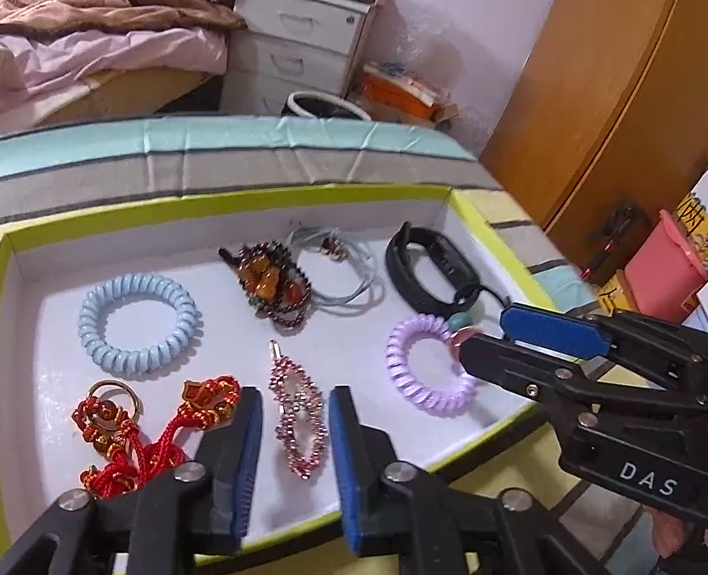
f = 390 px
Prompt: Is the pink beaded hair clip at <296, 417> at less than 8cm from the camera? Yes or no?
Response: no

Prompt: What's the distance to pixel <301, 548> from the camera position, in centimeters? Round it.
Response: The depth of pixel <301, 548> is 12cm.

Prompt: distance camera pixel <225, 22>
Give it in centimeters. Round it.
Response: The depth of pixel <225, 22> is 87cm.

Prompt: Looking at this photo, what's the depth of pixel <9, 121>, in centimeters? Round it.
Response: The camera sees pixel <9, 121> at a depth of 40cm.

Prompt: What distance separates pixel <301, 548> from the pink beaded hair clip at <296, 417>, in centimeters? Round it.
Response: Going straight from pixel <301, 548> to the pink beaded hair clip at <296, 417> covers 5cm.

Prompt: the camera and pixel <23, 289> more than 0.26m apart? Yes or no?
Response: no

